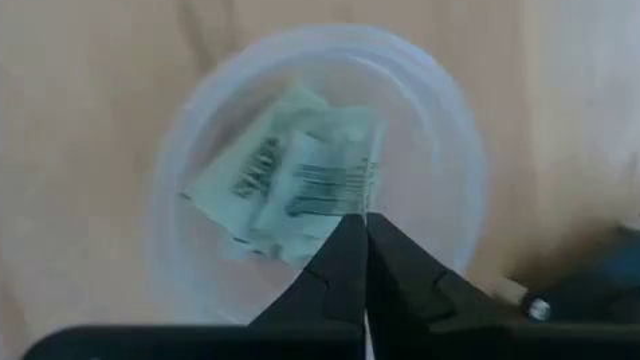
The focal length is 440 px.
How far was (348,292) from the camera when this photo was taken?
0.064 m

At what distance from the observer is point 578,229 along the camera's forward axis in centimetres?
24.7

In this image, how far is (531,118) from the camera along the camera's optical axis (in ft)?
0.708

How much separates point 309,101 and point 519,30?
116 mm

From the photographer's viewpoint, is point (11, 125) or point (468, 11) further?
point (468, 11)

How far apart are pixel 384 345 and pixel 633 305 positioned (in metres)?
0.194

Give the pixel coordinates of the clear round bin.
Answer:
(459, 145)

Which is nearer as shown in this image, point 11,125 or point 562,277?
point 11,125

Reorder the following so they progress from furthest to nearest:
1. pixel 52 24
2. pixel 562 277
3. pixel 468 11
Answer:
pixel 562 277
pixel 468 11
pixel 52 24

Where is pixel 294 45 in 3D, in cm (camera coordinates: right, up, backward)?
(-1.0, 5.1, -16.1)

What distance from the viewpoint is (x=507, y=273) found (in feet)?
0.761

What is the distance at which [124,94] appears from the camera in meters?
0.143

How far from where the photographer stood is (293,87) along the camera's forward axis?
0.525ft

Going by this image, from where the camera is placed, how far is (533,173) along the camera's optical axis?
0.224 meters

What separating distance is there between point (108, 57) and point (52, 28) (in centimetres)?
1.7

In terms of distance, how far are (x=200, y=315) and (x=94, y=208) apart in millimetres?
57

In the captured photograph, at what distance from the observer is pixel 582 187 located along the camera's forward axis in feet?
0.792

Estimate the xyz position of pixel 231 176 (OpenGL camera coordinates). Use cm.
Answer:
(-3.1, 0.1, -15.5)
